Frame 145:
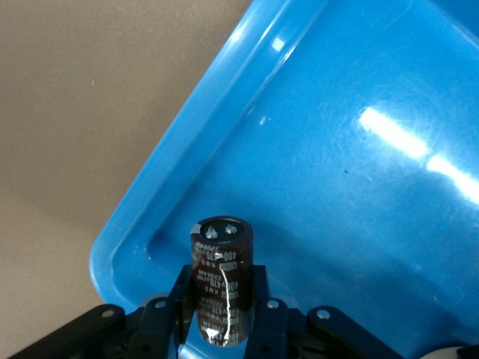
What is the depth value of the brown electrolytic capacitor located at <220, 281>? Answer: 13.3 cm.
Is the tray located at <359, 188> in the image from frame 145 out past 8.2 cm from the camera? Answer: Yes.
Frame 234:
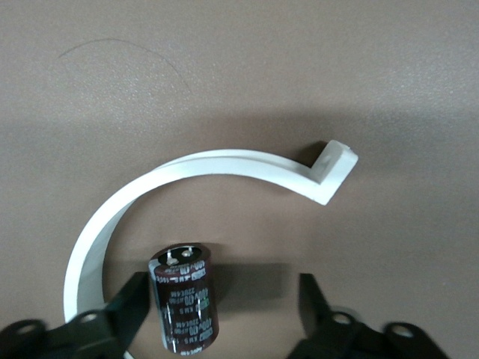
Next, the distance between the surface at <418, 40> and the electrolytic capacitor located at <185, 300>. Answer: 16.2 cm.
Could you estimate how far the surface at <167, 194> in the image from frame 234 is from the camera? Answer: 15.2 cm.
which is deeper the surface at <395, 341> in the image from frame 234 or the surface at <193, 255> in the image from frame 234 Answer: The surface at <193, 255> in the image from frame 234.
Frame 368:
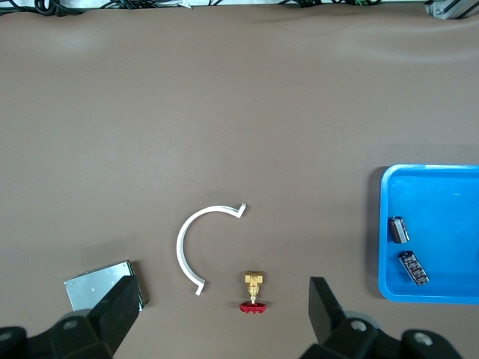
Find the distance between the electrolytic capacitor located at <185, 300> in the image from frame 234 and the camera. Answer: 13.5 cm.
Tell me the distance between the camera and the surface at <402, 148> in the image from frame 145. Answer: 15.8 cm.
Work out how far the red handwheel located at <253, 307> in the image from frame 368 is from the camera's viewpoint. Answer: 54.9 cm.
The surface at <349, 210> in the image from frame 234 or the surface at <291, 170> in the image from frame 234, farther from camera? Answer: The surface at <349, 210> in the image from frame 234.
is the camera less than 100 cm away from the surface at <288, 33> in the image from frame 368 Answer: Yes.
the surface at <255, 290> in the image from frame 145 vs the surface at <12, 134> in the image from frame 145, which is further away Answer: The surface at <12, 134> in the image from frame 145.
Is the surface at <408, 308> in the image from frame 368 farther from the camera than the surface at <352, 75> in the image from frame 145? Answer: Yes.
